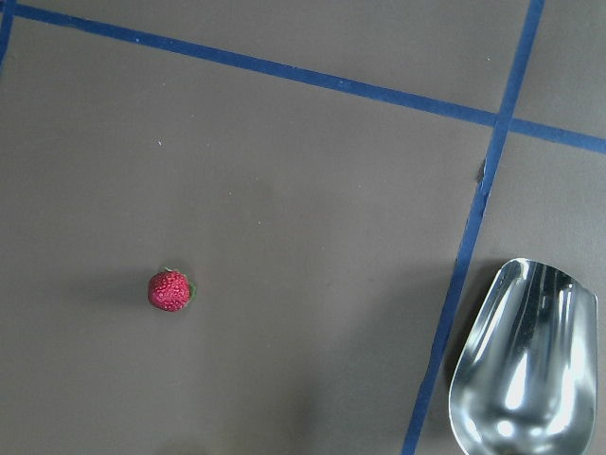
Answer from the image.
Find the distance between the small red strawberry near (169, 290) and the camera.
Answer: Roughly 33.0 cm.
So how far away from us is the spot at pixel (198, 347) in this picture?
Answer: Approximately 35.4 cm.
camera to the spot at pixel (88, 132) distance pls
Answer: It's roughly 35.1 cm from the lens.
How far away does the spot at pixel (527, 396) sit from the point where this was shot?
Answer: Close to 30.7 cm.
